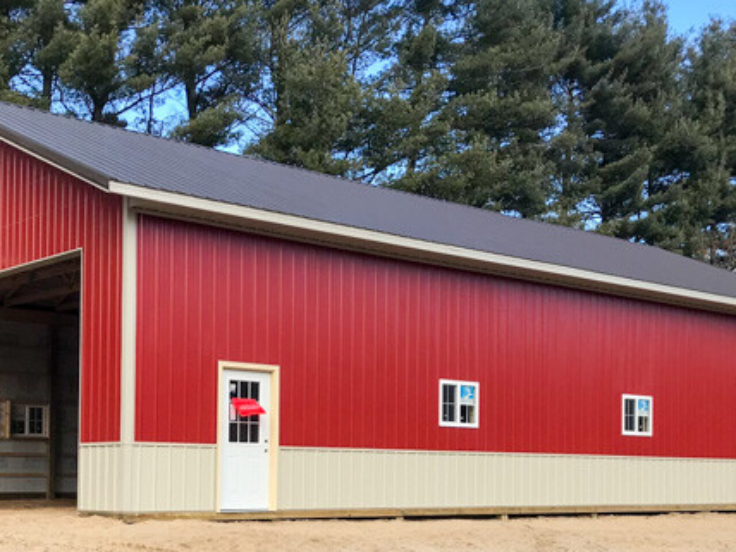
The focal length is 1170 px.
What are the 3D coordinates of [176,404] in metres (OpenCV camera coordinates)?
(-2.24, 1.51, 13.57)

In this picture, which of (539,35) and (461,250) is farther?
(539,35)

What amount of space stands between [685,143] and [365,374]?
25.5 meters

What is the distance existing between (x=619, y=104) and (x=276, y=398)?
26551 mm

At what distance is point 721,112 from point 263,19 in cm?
1641

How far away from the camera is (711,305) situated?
21586 mm

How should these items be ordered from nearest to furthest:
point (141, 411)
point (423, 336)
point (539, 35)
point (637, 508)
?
point (141, 411), point (423, 336), point (637, 508), point (539, 35)

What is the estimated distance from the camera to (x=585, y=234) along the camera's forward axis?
25610 mm

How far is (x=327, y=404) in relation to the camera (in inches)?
601

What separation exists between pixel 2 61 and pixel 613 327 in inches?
600

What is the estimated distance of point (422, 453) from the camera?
16390mm

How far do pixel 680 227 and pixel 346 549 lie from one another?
90.4ft

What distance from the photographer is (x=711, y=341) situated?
2174 cm

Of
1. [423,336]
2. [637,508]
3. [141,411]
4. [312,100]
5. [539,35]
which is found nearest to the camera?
[141,411]

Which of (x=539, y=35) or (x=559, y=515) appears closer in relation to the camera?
(x=559, y=515)

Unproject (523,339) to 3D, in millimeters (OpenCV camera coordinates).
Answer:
(2414, 991, 18168)

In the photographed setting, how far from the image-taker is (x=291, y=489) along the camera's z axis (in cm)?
1465

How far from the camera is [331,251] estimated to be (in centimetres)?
1552

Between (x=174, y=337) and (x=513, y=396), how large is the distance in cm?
626

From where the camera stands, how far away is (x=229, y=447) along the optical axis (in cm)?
1410

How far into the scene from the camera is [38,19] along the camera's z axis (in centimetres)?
2737

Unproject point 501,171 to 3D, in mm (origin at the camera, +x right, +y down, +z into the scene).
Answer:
(3615, -2839, 31998)

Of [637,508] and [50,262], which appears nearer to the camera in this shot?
[50,262]
